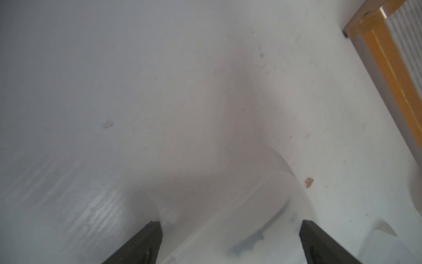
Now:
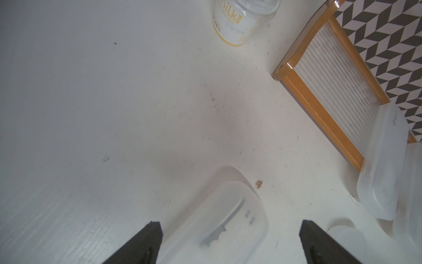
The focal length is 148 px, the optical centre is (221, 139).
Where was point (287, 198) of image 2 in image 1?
[341, 204]
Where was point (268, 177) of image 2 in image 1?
[321, 174]
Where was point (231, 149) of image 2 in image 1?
[279, 131]
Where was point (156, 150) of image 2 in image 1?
[178, 118]
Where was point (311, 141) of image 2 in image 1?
[380, 132]
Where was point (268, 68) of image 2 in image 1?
[339, 18]
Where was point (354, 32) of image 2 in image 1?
out of view
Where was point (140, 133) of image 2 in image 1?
[157, 91]
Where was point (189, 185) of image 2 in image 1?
[220, 173]
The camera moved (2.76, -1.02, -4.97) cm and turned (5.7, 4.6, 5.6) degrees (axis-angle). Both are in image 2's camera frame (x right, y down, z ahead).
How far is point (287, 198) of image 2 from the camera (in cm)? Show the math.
In image 1: (341, 204)
Lens distortion: small, but non-square pixels can throw off triangulation
Depth ≈ 21.1 cm
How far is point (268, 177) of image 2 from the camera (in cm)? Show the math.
In image 1: (321, 174)
Lens distortion: small
With the camera's turn undone = (321, 174) rotated by (-5.7, -4.6, -5.6) degrees = (310, 179)
Shift in x = 310 - 268 = 42 px
Pixels from centre = 310 - 221 = 89 px
Depth = (focal length × move right - pixels from centre × move ahead) / shift = (148 × 2.76 - 89 × (-4.97)) / 42 = (408.48 - (-442.33)) / 42 = 850.81 / 42 = 20.3 cm
